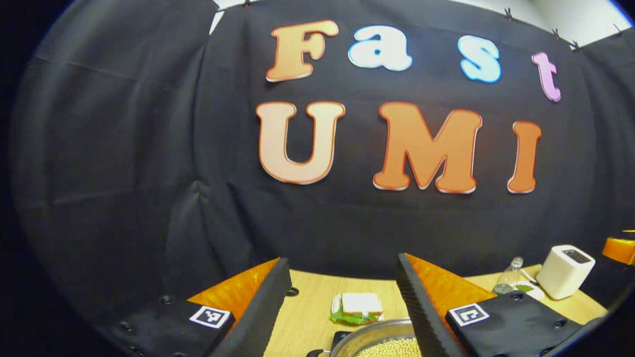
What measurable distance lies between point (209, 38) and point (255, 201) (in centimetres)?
91.8

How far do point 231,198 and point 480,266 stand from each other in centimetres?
106.1

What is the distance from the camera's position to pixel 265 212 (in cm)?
83.1

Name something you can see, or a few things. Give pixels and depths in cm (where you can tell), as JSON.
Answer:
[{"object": "white toaster", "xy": [566, 271]}, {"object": "wooden table", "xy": [302, 325], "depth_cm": 45.3}, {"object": "dark induction cooktop", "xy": [338, 337]}, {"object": "water bottle", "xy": [508, 281]}, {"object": "sandwich", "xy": [358, 307], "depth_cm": 48.6}]

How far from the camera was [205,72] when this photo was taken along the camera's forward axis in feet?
2.59

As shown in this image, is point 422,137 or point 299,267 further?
point 299,267

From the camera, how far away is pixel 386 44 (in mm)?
684

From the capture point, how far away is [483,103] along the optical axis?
1.988 ft

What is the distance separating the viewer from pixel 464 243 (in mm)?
663

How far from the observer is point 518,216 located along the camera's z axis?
60.4 centimetres

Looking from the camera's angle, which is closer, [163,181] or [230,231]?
[163,181]

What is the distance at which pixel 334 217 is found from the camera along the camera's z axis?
761mm

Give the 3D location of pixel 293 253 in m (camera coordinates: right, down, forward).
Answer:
(-0.097, 0.332, 0.818)

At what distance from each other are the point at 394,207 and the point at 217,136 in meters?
0.73

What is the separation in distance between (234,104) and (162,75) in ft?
1.13

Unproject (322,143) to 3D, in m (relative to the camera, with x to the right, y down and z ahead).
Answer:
(0.015, -0.135, 0.753)

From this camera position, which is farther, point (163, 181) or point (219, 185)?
point (219, 185)

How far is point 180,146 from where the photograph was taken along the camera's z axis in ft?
2.29
